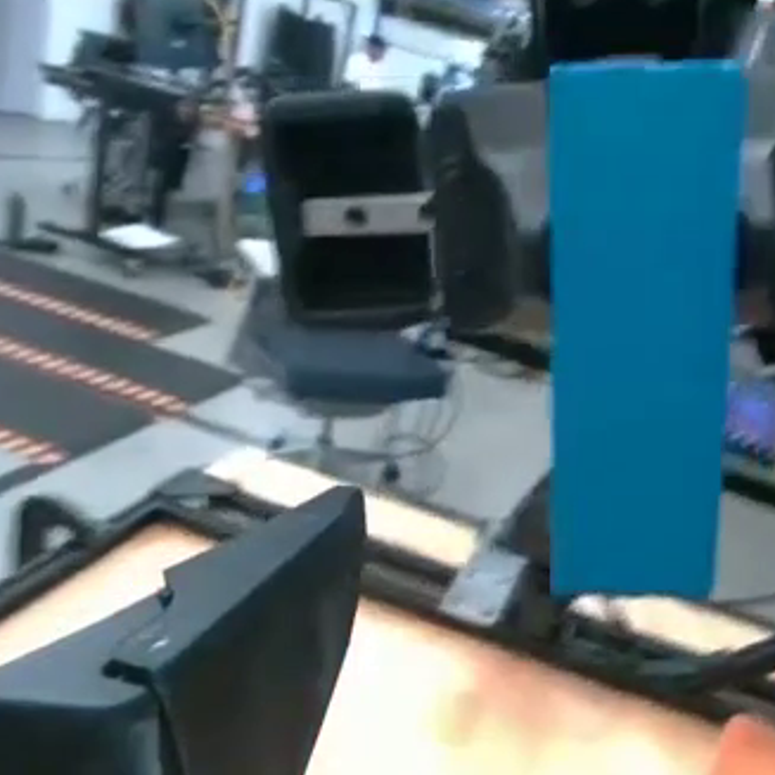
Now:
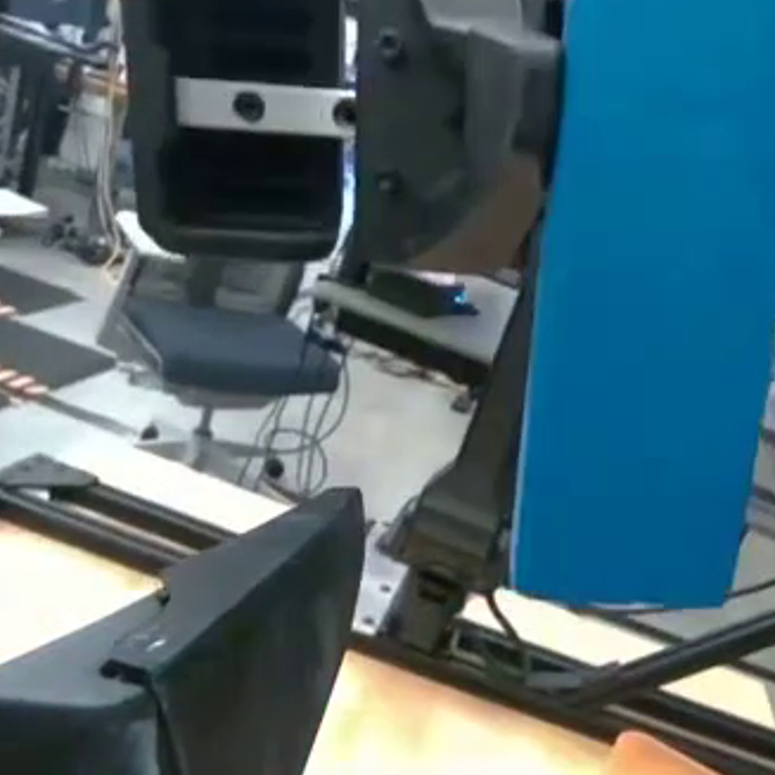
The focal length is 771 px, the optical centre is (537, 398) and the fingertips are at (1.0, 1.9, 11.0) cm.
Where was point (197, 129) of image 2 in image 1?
[318, 237]
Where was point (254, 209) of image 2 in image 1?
[365, 289]
